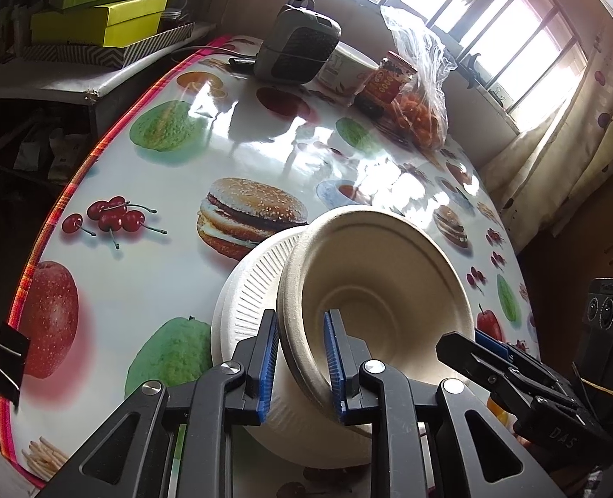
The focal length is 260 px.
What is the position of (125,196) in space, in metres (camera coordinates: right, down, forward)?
(-0.140, -0.041, 0.165)

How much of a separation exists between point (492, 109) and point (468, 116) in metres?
0.108

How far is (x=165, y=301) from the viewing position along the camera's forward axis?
14.7 cm

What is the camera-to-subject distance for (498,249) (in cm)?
43.3

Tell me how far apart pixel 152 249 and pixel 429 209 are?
359 mm

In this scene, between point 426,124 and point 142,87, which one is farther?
point 426,124

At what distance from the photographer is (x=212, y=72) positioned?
11.88 inches

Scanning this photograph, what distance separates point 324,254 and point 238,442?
0.418 feet

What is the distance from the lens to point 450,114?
65.6 cm

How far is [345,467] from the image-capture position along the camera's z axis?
0.127 meters

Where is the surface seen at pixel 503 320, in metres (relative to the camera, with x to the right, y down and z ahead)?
(0.322, 0.114, 0.324)

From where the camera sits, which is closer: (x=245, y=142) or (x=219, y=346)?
(x=219, y=346)

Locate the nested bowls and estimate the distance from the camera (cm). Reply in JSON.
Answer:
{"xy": [385, 264], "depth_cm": 16.9}

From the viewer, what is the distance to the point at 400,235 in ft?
0.532

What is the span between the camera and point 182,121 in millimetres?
228

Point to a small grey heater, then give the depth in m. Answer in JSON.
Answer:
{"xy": [296, 47], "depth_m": 0.291}

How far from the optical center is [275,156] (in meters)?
0.260

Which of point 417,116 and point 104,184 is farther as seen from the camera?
point 417,116

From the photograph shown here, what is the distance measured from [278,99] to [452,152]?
0.515m

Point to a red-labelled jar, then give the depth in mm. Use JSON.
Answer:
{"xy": [389, 81], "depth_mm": 380}

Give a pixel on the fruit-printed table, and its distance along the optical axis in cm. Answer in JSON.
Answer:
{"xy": [151, 230], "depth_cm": 16.4}
